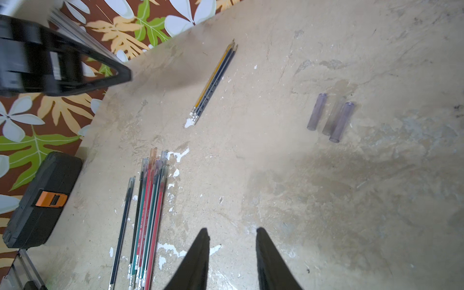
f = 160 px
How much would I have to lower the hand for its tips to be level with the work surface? Approximately 0.112 m
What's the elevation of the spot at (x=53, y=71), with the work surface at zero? Approximately 0.190 m
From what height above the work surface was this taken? Approximately 0.207 m
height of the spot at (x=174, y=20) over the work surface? Approximately 0.018 m
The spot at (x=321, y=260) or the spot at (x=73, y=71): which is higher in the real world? The spot at (x=73, y=71)
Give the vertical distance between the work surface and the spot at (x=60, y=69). Approximately 0.186 m
